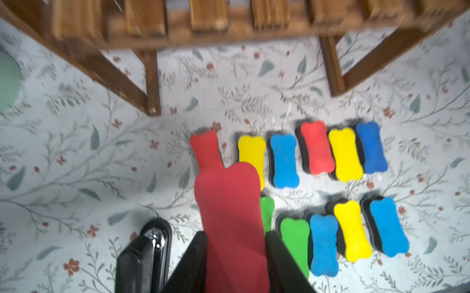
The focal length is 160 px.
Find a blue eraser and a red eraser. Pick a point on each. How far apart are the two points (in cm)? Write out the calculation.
Blue eraser: at (323, 225), depth ≈ 21.7 cm
Red eraser: at (226, 188), depth ≈ 9.6 cm
Gap in the image plane ≈ 14.4 cm
Depth gap = 21.7 - 9.6 = 12.1 cm
Distance = √(gap in the image plane² + depth gap²) = √(14.4² + 12.1²) = 18.8 cm
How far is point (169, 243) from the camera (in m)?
0.218
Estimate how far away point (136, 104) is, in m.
0.202
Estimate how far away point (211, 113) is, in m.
0.250
